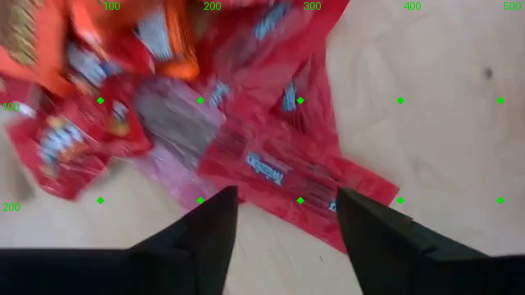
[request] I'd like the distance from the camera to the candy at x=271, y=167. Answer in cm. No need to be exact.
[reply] approximately 16 cm
